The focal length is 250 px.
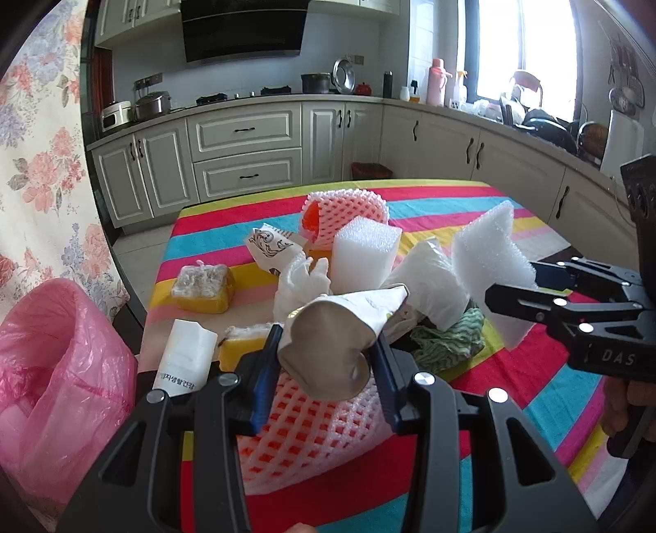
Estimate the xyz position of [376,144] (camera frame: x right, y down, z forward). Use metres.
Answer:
(0.375, -0.925, 1.690)

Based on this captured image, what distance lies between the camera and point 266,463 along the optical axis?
0.088 metres

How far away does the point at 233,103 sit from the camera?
48.11 inches

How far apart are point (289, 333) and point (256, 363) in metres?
0.018

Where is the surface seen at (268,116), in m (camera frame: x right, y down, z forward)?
(-0.365, -0.971, 1.361)

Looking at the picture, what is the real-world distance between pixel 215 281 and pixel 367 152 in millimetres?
1766

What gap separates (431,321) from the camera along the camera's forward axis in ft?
0.660

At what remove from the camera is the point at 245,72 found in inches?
58.06

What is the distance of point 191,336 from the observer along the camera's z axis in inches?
7.52

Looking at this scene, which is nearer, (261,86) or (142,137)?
(142,137)

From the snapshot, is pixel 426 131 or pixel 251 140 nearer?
pixel 426 131

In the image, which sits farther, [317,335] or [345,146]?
[345,146]

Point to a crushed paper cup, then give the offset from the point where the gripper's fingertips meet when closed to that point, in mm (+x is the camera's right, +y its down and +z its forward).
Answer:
[340, 328], offset (6, -12, -35)

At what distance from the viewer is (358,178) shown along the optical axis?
5.374ft

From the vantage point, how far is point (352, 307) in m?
0.100

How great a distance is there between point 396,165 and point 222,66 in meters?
1.575

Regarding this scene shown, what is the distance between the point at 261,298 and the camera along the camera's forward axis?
0.261m

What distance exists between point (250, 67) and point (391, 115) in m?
1.178
